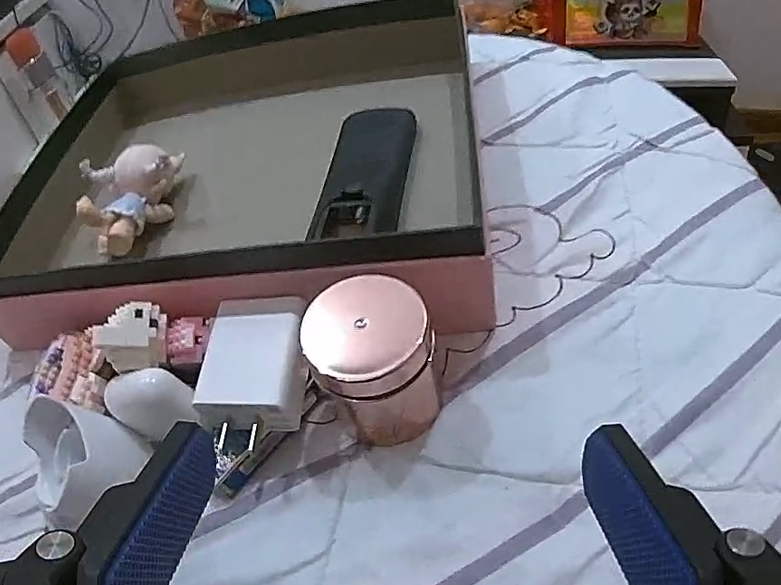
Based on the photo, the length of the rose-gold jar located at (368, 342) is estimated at 2.4 in.
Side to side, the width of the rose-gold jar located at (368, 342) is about 1.5 in.
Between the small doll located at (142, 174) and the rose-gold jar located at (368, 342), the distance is 7.4 in.
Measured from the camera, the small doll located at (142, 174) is 11.2 in away.
